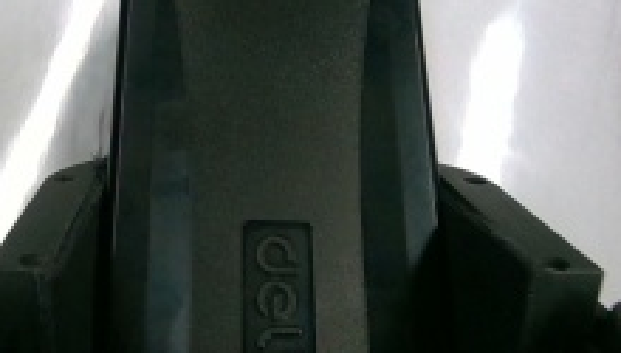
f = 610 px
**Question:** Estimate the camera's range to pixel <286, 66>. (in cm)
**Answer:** In camera coordinates, pixel <286, 66> has a depth of 8.7 cm.

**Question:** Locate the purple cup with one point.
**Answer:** No purple cup in view, so I can't say.

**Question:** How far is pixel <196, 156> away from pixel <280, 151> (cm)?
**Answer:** A straight line from pixel <196, 156> to pixel <280, 151> would be 1.1 cm long.

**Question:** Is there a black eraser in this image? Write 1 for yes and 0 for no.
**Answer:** 1

